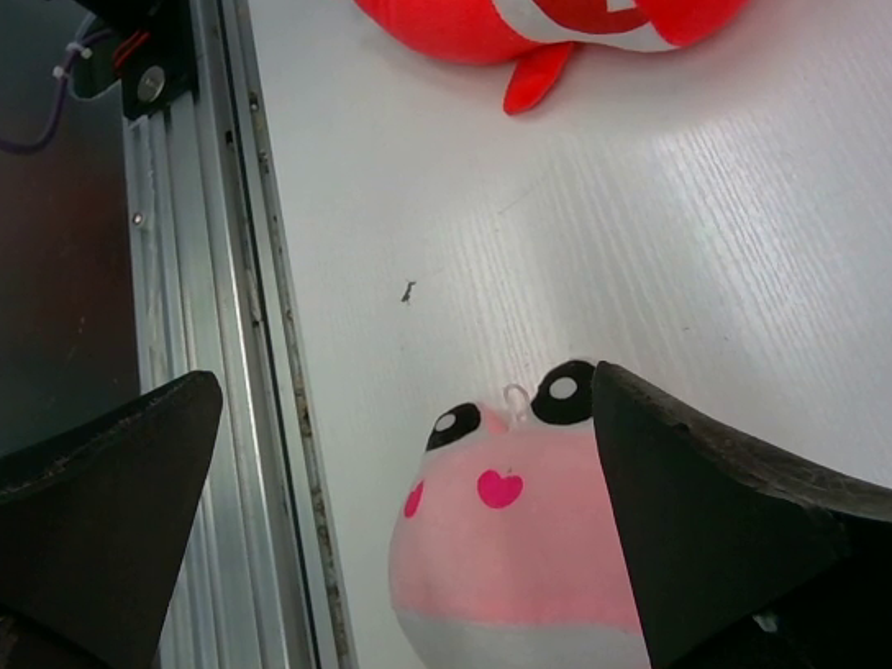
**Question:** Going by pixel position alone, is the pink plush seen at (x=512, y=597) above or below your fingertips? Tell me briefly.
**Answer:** In the picture, the pink plush seen at (x=512, y=597) is below the fingertips.

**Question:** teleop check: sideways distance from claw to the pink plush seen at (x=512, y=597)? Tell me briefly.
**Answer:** 32 mm to the right, approximately.

